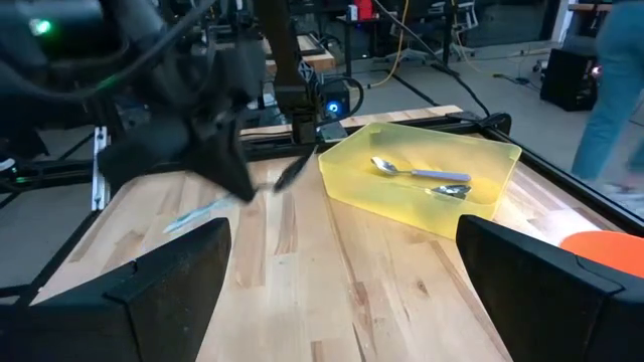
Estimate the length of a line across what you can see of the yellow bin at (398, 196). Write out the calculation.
Actual size ≈ 27.6 cm
Edges: (319, 158), (501, 195)
Size in pixels = √((501 - 319)² + (195 - 158)²) = 186 px
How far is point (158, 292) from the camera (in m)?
0.067
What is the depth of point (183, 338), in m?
0.077
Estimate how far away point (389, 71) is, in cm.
447.4
